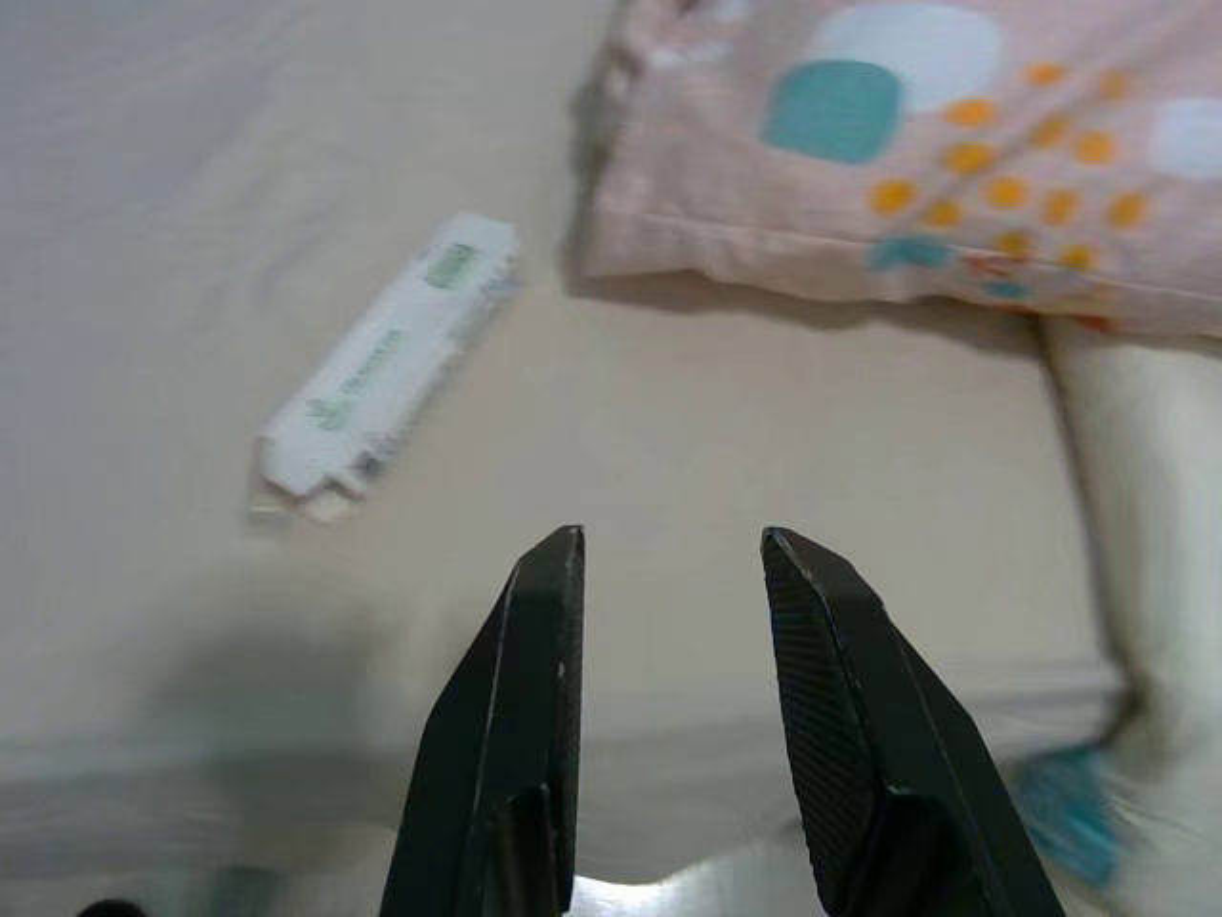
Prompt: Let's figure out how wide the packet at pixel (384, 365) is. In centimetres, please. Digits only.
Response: 4.6

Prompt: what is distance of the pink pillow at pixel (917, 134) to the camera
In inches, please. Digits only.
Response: 12.2

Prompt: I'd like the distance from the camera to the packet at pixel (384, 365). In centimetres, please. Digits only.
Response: 32.9

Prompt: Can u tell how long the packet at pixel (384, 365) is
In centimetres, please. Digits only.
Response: 16.8

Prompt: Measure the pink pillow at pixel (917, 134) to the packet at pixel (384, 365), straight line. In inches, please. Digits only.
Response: 9.4

